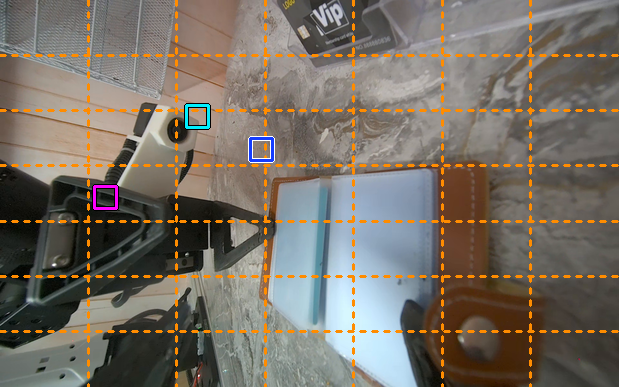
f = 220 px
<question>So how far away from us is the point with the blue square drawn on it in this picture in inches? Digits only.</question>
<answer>11.4</answer>
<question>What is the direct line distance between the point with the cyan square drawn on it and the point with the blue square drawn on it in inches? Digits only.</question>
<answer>16.6</answer>
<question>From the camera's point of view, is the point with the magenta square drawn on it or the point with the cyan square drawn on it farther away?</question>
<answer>point with the cyan square drawn on it</answer>
